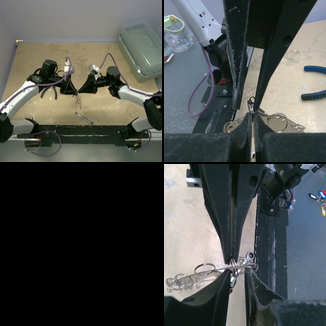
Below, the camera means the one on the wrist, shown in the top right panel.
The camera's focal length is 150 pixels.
Is the spot at column 181, row 55 nearer the camera than the spot at column 316, row 21, or is it the reverse?
The closer one is the spot at column 316, row 21.
Distance of the spot at column 288, row 108 from the lens?
The camera is 0.365 m from the spot at column 288, row 108.
Where along the depth axis is the spot at column 175, row 113, counting from the camera?
The spot at column 175, row 113 sits about 0.490 m away.
